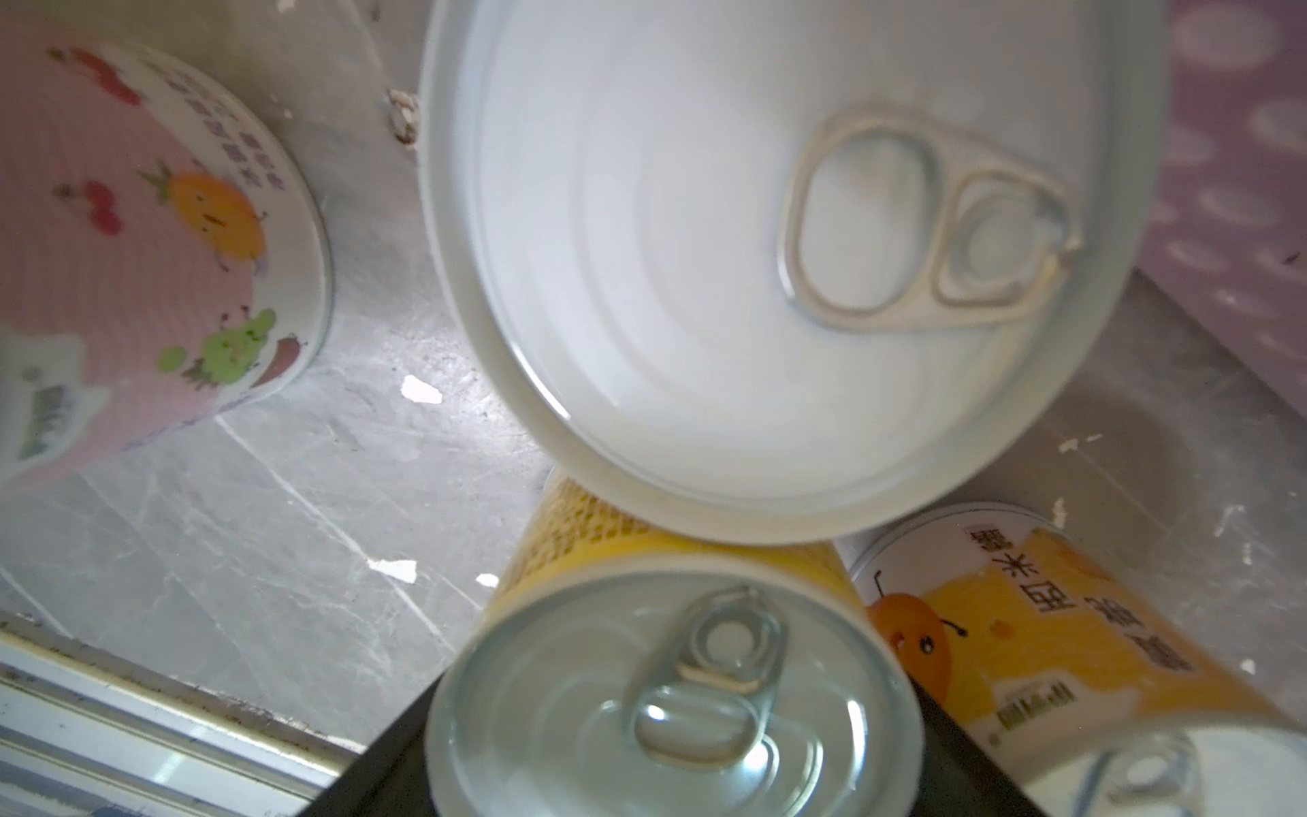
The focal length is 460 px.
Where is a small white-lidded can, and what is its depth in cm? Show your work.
Position in the image: (764, 722)
Opposite edges: (467, 647), (887, 647)
Apparent size = 887 - 467 = 420 px
Physical size ≈ 5.8 cm
Depth = focal length * physical size / apparent size = 460 * 5.8 / 420 = 6.4 cm
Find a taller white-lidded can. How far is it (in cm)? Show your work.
Position in the image: (787, 222)
Opposite edges: (441, 271), (1128, 271)
Apparent size = 1128 - 441 = 687 px
Physical size ≈ 7.7 cm
Depth = focal length * physical size / apparent size = 460 * 7.7 / 687 = 5.2 cm
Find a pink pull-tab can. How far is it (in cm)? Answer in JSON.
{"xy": [165, 267], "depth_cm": 7.5}
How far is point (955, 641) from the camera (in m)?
0.097
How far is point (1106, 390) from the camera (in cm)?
11.8
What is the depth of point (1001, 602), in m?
0.099
